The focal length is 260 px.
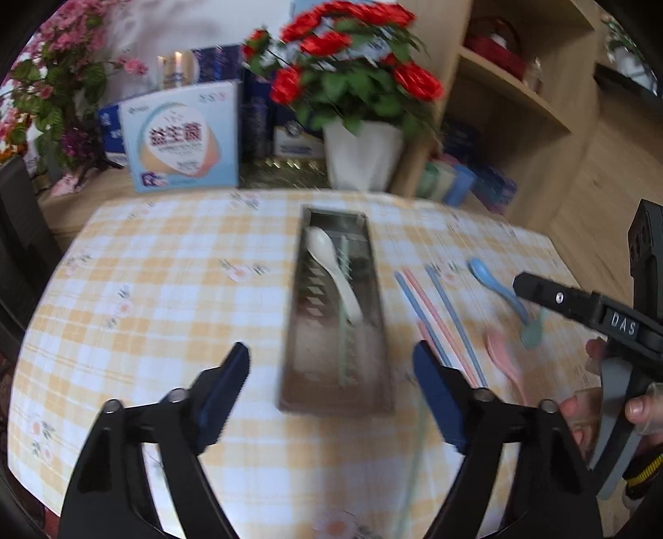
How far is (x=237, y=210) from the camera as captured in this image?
40.9 centimetres

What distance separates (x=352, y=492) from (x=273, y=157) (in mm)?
715

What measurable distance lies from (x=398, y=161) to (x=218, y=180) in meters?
0.387

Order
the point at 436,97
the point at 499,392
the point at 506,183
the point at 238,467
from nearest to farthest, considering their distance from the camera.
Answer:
the point at 238,467 → the point at 499,392 → the point at 436,97 → the point at 506,183

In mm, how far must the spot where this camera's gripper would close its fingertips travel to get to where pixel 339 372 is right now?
132

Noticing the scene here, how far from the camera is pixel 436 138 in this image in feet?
1.898

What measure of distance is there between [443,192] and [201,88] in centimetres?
57.7

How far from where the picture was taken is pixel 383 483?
17.0 centimetres

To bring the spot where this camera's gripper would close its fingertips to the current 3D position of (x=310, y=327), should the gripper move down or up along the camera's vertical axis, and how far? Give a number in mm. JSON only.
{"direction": "down", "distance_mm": 22}

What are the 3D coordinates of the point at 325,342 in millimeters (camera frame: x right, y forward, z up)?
(-5, 269, -72)

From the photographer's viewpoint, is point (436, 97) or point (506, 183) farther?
point (506, 183)

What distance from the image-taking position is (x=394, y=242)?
1.345 ft

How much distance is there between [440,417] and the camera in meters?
0.077

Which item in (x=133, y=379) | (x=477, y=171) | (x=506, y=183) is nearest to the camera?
(x=133, y=379)

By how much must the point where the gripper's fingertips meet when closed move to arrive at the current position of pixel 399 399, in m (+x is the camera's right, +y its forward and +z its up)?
(0.071, 0.102, -0.091)

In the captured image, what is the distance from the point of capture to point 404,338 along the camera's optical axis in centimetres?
28.6

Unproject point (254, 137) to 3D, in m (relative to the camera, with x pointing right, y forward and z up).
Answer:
(-0.189, 0.557, 0.347)

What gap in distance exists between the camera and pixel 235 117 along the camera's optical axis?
0.404m

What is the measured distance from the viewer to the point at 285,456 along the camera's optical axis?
18.0cm

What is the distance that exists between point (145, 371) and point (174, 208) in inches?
12.02

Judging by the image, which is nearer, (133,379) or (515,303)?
(133,379)

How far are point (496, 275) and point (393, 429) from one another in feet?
1.119

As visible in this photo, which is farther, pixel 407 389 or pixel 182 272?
pixel 182 272

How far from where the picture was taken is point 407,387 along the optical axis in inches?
9.55

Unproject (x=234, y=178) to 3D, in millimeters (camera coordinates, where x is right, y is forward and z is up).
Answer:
(-208, 503, 213)

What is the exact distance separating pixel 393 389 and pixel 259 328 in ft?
0.516

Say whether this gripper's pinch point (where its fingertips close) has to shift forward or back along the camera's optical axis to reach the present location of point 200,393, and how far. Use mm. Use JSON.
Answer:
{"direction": "back", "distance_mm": 58}
